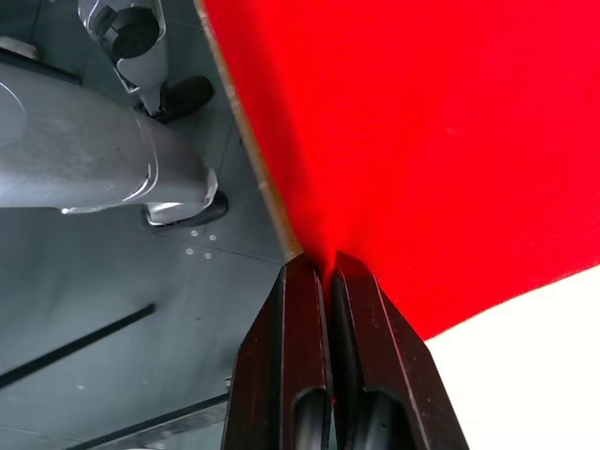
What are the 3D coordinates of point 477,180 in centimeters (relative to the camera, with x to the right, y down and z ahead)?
(5.3, -1.3, 10.9)

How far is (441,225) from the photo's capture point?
105mm

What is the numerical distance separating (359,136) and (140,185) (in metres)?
0.284

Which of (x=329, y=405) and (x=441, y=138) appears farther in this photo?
(x=441, y=138)

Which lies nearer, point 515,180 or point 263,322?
point 263,322

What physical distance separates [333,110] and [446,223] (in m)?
0.046

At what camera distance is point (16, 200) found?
0.246 metres

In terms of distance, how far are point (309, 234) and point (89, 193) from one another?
0.266 m

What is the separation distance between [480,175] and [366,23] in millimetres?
56

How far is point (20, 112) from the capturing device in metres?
0.234

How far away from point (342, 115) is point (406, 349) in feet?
0.206

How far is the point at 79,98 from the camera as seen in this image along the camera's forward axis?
10.86 inches

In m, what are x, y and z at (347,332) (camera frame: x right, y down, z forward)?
(0.009, 0.020, 0.066)

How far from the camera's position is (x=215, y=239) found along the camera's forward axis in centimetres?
84.1

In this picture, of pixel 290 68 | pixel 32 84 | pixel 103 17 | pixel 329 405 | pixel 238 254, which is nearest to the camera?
pixel 329 405

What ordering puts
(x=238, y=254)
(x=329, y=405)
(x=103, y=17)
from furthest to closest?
(x=238, y=254), (x=103, y=17), (x=329, y=405)

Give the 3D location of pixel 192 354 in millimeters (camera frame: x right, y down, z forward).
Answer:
(-251, 309, 850)

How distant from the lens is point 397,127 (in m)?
0.104

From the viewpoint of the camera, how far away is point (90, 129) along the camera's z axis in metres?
0.275

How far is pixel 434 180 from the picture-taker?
0.106m

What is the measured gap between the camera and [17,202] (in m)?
0.248

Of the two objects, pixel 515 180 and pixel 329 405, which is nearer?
pixel 329 405

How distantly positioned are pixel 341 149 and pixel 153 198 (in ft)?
1.073
